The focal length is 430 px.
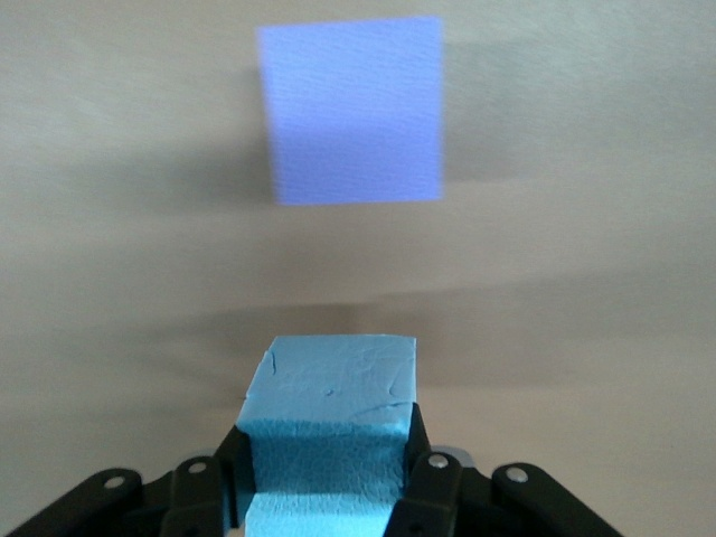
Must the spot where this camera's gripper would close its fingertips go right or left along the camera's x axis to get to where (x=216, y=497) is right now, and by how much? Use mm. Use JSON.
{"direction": "left", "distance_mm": 23}

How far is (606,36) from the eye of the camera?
186mm

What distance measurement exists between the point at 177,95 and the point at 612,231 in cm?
22.4

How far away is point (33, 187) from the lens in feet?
0.749

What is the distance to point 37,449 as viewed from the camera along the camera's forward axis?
0.962 feet

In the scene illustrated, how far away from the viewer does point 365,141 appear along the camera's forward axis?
148mm

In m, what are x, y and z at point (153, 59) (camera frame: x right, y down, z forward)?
(-0.098, -0.099, 0.202)

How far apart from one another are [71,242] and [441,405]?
9.08 inches

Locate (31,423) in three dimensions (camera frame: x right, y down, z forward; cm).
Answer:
(-21.9, 10.2, 28.5)

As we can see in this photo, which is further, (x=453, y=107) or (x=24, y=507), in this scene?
(x=24, y=507)

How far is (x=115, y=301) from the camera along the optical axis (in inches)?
9.80

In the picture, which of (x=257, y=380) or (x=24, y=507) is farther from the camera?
(x=24, y=507)

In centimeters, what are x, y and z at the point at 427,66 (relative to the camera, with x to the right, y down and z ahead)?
(2.2, -6.6, 13.9)

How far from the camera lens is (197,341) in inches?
10.02

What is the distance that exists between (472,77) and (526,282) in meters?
0.106

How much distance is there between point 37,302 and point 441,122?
0.250 meters

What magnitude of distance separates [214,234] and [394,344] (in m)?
0.117

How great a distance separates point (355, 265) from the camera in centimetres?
23.1

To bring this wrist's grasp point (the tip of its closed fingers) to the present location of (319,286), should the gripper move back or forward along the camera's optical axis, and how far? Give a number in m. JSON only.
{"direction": "forward", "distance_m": 0.073}

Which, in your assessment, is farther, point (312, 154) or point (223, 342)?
point (223, 342)

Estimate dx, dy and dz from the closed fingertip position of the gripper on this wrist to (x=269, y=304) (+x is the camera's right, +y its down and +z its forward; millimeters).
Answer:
(-41, -40, 79)

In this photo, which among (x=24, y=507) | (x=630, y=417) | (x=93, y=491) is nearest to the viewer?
(x=93, y=491)

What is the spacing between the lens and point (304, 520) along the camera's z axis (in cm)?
13.8

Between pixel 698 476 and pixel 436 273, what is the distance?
21.0 centimetres

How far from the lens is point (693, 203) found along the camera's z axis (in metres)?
0.208

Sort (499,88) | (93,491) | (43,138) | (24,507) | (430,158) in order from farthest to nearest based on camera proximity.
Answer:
(24,507) > (43,138) > (499,88) > (430,158) > (93,491)

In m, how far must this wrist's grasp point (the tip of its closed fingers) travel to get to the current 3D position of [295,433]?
0.033
